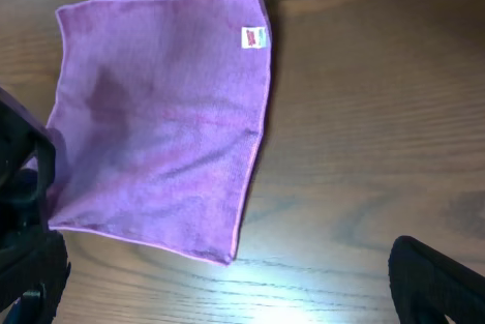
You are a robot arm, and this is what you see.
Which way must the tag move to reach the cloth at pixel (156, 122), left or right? Left
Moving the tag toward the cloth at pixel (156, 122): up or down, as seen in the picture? Down
